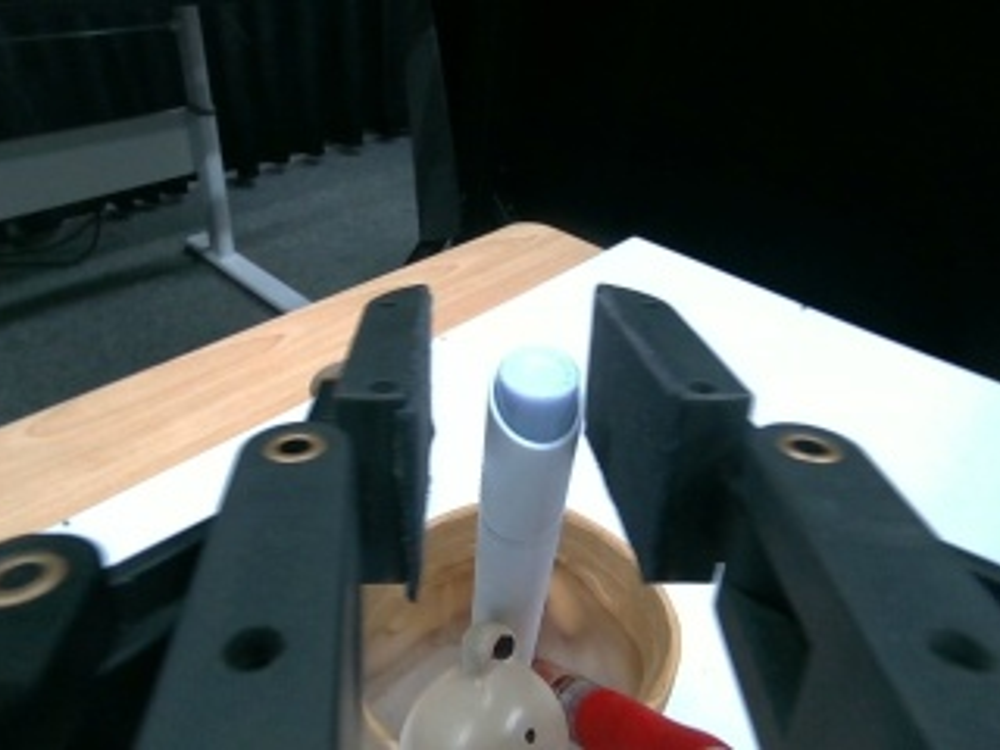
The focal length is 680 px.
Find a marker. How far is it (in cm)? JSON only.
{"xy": [532, 426], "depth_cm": 8.0}
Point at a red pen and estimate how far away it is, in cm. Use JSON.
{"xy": [589, 704], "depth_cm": 11.4}
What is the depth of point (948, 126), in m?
0.65
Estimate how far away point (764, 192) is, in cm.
83.9
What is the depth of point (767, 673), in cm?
6.8
